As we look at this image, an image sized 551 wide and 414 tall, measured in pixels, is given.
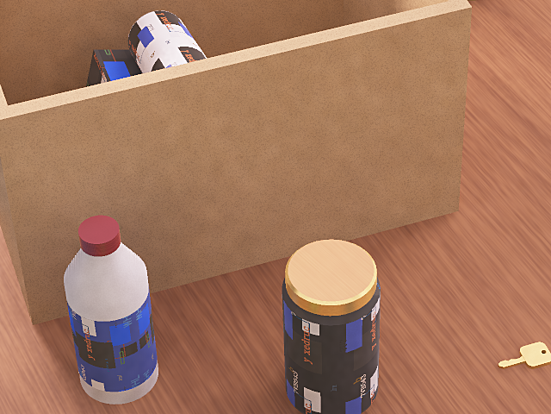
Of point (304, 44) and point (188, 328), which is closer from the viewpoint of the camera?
point (304, 44)

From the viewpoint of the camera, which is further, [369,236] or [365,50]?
[369,236]

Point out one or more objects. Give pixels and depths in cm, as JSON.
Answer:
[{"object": "bottle", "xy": [110, 315], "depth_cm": 122.7}]

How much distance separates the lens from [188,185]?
4.315 feet

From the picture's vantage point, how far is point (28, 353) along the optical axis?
1.34m

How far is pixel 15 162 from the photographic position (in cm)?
124.1

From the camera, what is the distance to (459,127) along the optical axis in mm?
1375

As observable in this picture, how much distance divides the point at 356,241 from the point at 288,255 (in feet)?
0.20

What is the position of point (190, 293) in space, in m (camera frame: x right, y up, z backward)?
(-0.071, -0.072, -1.381)

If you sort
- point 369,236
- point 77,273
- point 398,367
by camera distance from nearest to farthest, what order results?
point 77,273, point 398,367, point 369,236

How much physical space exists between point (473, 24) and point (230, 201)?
16.20 inches

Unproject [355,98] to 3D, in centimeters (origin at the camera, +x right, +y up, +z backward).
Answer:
(6.4, 8.6, -131.4)

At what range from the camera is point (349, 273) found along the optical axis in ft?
3.95

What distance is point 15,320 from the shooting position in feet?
4.48

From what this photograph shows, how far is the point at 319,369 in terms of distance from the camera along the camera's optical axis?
123.1cm

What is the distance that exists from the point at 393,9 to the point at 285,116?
18.9cm

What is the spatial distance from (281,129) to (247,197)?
70mm

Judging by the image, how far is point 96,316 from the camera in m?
1.23
